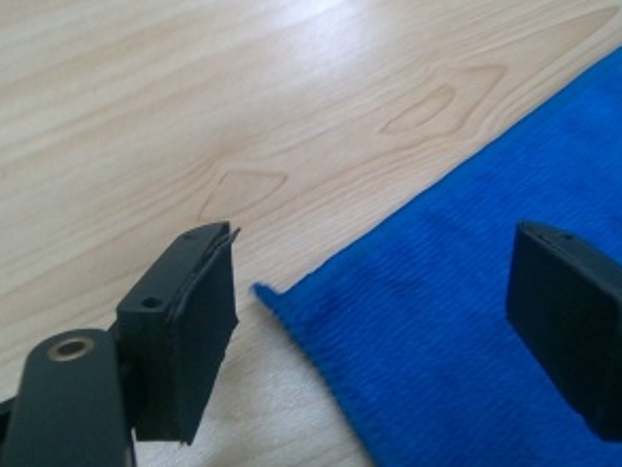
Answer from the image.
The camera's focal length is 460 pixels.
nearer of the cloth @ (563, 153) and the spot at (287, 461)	the spot at (287, 461)
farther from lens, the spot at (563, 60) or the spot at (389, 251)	the spot at (563, 60)
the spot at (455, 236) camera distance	14 cm
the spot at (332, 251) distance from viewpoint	14 cm
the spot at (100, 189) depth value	15 cm
